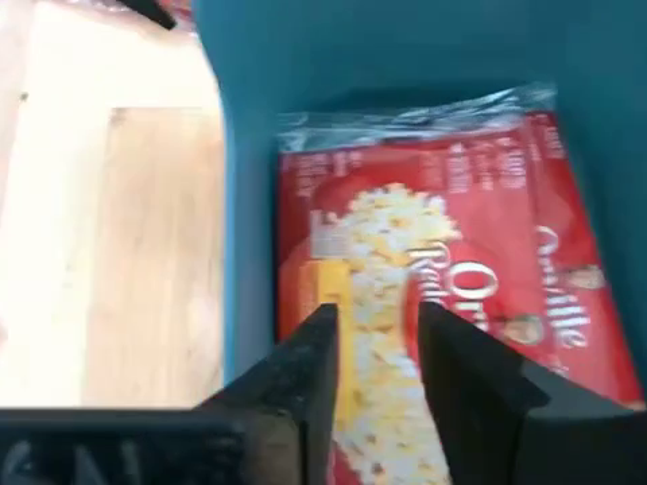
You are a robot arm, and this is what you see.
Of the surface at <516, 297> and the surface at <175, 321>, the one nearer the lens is the surface at <516, 297>.
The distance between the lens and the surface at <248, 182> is 15.0 centimetres.
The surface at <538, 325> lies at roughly 16.0 centimetres from the camera.
